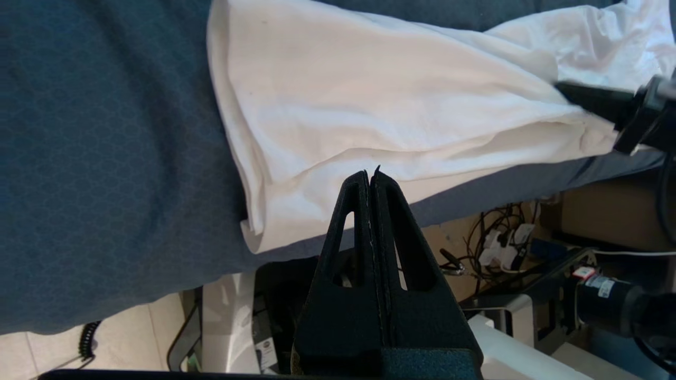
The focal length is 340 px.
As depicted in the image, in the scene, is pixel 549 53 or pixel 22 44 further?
pixel 549 53

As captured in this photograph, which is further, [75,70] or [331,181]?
[331,181]

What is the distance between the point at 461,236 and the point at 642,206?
0.556 m

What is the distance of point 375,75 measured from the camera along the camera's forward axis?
0.246 meters

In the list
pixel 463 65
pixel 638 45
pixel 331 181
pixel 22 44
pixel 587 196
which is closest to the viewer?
pixel 22 44

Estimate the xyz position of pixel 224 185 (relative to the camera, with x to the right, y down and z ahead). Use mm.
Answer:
(-71, -6, 214)

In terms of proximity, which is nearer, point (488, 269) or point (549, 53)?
point (549, 53)

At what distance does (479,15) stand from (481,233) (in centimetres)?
99.1

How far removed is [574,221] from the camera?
1262 mm

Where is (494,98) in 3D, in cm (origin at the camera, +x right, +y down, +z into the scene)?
(14.7, -9.0, 32.1)

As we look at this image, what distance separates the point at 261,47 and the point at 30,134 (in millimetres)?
122

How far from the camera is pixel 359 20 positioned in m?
0.218

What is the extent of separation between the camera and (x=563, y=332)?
57.5 cm

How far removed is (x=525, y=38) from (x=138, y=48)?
1.113 ft

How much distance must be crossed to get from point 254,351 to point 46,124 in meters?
0.555

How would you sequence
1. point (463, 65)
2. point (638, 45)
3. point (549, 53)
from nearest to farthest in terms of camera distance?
point (463, 65) → point (549, 53) → point (638, 45)

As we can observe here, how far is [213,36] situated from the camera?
0.181 metres

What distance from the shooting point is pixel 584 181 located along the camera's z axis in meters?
0.545

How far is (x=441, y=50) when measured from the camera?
270 mm

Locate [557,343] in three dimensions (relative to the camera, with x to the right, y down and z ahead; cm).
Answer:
(36.6, 24.8, 56.7)

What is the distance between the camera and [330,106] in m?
0.231

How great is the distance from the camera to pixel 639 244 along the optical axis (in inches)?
42.99

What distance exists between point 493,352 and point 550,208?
113.4 centimetres
